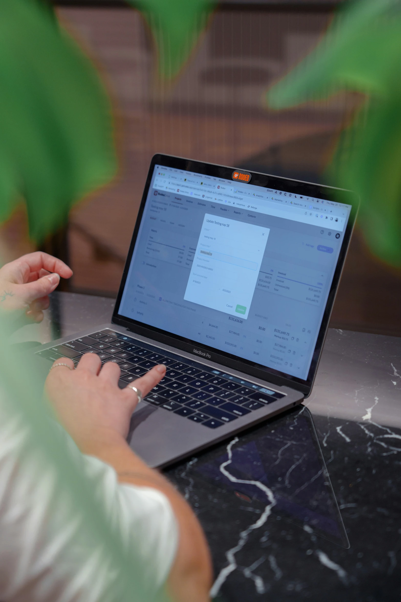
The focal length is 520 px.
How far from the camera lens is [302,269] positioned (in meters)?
0.65

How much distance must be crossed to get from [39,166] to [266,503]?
0.35 meters

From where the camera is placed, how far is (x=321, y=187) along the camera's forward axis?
0.65 meters

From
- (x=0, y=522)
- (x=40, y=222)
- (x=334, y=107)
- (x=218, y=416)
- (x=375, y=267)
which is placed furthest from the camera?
(x=375, y=267)

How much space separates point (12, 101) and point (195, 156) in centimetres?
151

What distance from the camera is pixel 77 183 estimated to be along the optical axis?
349 millimetres

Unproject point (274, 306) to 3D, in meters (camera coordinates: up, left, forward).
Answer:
(-0.01, -0.10, 0.67)

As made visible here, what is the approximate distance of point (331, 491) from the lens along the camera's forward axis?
50cm

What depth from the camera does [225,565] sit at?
16.0 inches

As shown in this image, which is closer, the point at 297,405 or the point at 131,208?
the point at 297,405

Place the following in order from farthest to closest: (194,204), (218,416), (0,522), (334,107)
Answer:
(334,107) > (194,204) > (218,416) > (0,522)

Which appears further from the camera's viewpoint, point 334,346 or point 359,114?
point 334,346

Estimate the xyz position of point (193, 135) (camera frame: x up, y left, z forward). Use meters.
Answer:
(0.52, 0.02, 1.64)

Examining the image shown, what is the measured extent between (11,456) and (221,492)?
0.33m

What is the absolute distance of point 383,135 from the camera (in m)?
0.23

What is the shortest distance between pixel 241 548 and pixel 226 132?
1418 mm

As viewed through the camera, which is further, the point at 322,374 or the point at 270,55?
the point at 270,55

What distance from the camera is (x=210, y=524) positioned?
0.45m

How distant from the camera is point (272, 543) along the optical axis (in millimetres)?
432

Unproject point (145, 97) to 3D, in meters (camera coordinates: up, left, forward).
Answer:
(0.37, 0.10, 0.94)

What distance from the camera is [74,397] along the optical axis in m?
0.51

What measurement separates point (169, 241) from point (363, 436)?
14.9 inches

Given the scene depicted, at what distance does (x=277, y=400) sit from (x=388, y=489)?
0.16 meters
